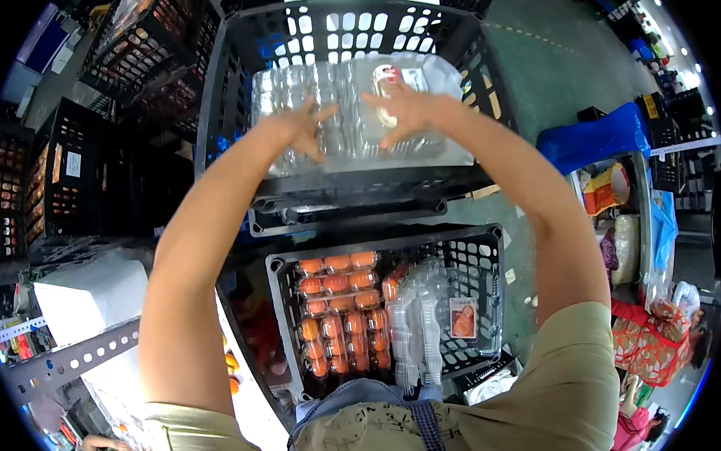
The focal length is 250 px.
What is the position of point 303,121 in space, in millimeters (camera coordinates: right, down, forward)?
(-76, -139, 305)

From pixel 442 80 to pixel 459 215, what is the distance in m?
1.141

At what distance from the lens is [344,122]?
16.81 inches

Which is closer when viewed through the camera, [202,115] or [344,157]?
[202,115]

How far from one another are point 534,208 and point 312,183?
24.2 centimetres

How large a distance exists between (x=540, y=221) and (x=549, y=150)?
1.484m

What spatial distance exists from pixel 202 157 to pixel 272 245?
1.015 m

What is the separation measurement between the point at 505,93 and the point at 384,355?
22.27 inches

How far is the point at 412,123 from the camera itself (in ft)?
1.127

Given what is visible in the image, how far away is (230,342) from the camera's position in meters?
0.427

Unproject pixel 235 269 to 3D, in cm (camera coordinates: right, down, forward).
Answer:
(-53.0, 18.7, 95.0)

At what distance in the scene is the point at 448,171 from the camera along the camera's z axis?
0.294 metres

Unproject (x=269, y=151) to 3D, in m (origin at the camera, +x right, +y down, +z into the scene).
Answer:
(-0.097, -0.079, 0.243)

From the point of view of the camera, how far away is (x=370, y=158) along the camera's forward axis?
435 mm

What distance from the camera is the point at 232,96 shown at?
343mm

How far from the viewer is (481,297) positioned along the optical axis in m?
0.546

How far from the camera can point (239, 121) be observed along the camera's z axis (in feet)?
1.248

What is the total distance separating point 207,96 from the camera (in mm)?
265

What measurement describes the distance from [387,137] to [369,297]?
311 millimetres
